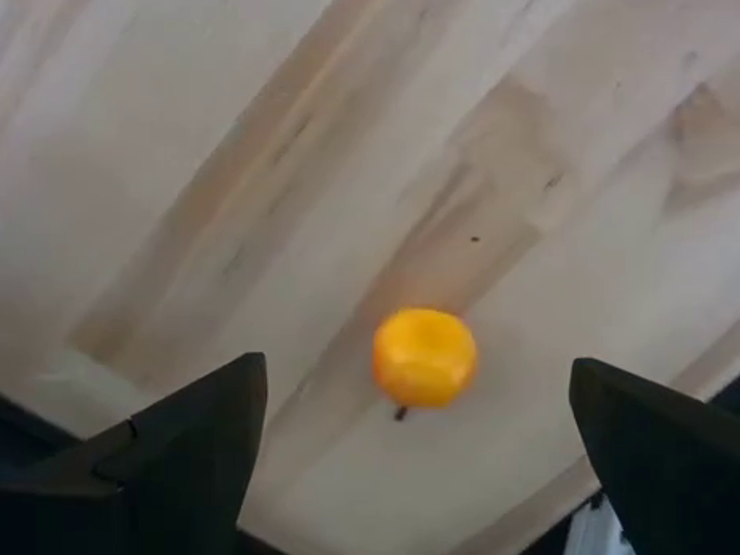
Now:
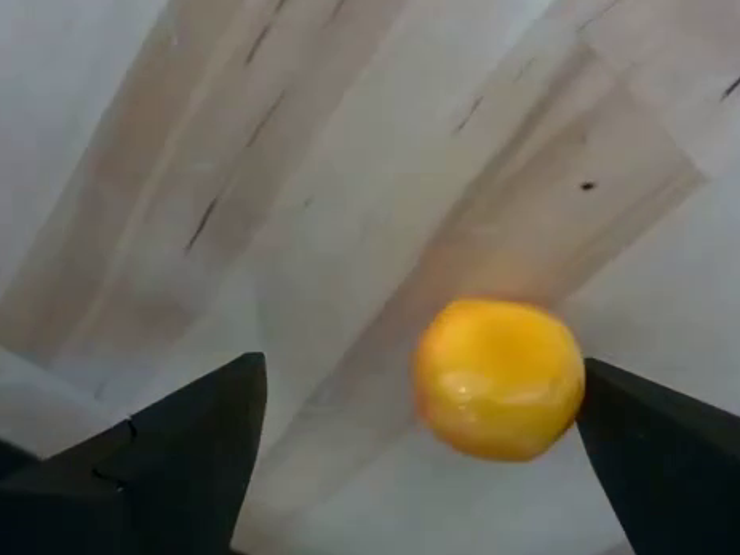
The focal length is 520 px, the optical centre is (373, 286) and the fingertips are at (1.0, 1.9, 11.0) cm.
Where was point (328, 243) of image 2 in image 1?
[313, 277]
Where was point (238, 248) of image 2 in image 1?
[253, 282]
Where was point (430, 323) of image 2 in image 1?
[383, 324]
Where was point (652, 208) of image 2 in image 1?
[515, 253]
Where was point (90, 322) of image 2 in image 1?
[145, 331]
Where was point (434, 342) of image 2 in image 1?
[385, 334]
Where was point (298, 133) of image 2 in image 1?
[299, 207]
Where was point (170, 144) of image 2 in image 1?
[219, 212]
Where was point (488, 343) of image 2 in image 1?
[418, 331]
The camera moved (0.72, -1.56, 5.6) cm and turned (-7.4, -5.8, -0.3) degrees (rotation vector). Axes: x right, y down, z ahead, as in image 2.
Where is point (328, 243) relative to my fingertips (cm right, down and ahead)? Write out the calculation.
Same point in image 1: (313, 277)
Lens distortion: small
Without the rotation = (313, 277) rotated by (7.4, 5.8, 0.3) degrees = (366, 209)
Shift in x = 366 - 328 = 38 px
Pixels from centre = 366 - 373 = -7 px
Depth = (focal length * move right - pixels from centre * move ahead) / shift = (520 * 0.72 - (-7) * 5.6) / 38 = (374.4 - (-39.2)) / 38 = 413.6 / 38 = 10.9 cm
Right of the camera = (x - centre x) * depth / focal length = (328 - 373) * 10.9 / 520 = -0.9 cm
Down from the camera = (y - centre y) * depth / focal length = (243 - 286) * 10.9 / 520 = -0.9 cm
From the fingertips = (right, down, depth) - fingertips = (-0.9, -0.9, 10.9) - (1.0, 1.9, 11.0) = (-1.9, -2.8, -0.1) cm
If I closed now, would that point be between the fingertips? no
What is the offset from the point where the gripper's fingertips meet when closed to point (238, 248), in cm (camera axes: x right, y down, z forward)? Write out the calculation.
Same point in image 1: (253, 282)
Lens distortion: small
Without the rotation = (253, 282) rotated by (7.4, 5.8, 0.3) degrees = (307, 215)
Shift in x = 307 - 238 = 69 px
Pixels from centre = 307 - 373 = -66 px
Depth = (focal length * move right - pixels from centre * move ahead) / shift = (520 * 0.72 - (-66) * 5.6) / 69 = (374.4 - (-369.6)) / 69 = 744 / 69 = 10.8 cm
Right of the camera = (x - centre x) * depth / focal length = (238 - 373) * 10.8 / 520 = -2.8 cm
Down from the camera = (y - centre y) * depth / focal length = (248 - 286) * 10.8 / 520 = -0.8 cm
From the fingertips = (right, down, depth) - fingertips = (-2.8, -0.8, 10.8) - (1.0, 1.9, 11.0) = (-3.8, -2.7, -0.2) cm
If I closed now, would that point be between the fingertips? no
